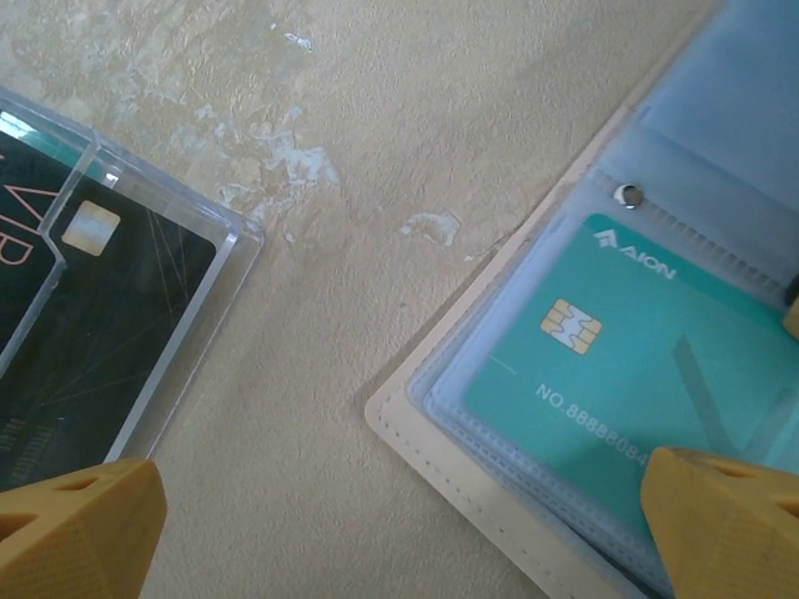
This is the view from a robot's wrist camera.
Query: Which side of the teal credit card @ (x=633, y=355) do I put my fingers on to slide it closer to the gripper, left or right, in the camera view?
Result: right
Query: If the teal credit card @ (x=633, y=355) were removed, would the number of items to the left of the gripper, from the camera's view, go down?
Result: no
